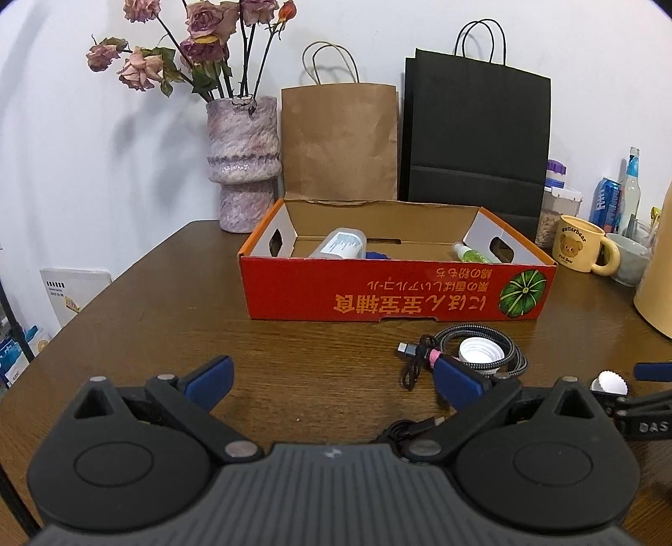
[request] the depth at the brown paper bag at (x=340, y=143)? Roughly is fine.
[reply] 50 centimeters
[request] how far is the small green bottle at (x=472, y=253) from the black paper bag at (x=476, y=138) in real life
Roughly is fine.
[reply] 20 centimeters
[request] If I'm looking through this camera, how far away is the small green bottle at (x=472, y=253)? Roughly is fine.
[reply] 40 centimeters
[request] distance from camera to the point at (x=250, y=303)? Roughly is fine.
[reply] 30 centimeters
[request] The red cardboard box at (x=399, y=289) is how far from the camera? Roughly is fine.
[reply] 29 centimeters
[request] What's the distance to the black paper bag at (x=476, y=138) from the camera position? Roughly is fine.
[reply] 44 centimeters
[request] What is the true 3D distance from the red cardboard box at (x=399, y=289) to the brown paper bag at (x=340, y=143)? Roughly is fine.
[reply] 33 centimeters
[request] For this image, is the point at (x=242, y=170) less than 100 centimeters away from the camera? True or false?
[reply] True
